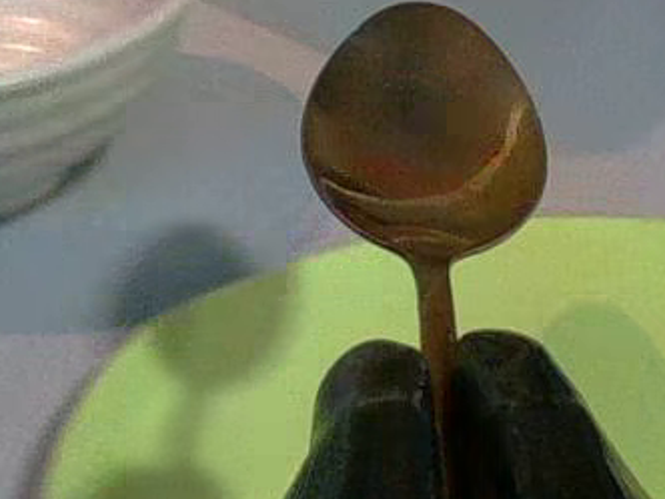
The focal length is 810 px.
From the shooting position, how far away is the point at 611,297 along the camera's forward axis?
8.76 inches

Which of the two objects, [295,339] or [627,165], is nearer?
[295,339]

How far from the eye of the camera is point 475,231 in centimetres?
12.2

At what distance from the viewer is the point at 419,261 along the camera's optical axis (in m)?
0.120

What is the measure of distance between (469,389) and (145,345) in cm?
12.9

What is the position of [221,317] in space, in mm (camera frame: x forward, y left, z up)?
(207, 28, -18)

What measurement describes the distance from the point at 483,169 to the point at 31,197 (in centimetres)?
16.8

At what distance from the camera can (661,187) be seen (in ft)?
0.932

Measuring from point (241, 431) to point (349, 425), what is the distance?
11.5 centimetres

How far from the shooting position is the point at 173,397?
190mm

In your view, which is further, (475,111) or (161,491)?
(161,491)

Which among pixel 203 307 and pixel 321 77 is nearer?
pixel 321 77

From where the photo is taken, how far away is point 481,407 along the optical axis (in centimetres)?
7.9

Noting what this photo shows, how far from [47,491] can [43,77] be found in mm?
92

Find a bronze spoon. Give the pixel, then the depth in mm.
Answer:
(423,125), 130 mm

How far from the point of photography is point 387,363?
0.296 ft

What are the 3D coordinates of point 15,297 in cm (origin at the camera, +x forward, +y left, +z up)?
(23.1, 8.9, -1.4)

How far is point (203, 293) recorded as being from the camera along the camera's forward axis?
0.233 m
